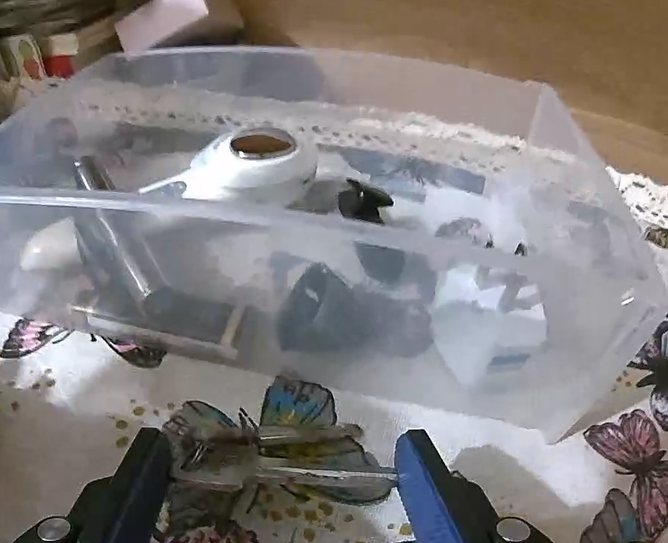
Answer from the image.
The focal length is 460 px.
Prompt: Report the depth difference of the point at (461, 35) with respect to the point at (2, 512). In cm, please.
Response: 19.9

Prompt: The point at (425, 266) — depth in cm?
Response: 11.3

Prompt: Distance between the point at (348, 19) and the point at (425, 266) please
In cm, please.
Response: 28.5

Prompt: The point at (521, 289) nearer to the lens than the point at (348, 19)? Reply YES or NO.
Response: YES

Prompt: How far does the point at (2, 512) sit from the point at (211, 310) in cm?
Response: 10.5

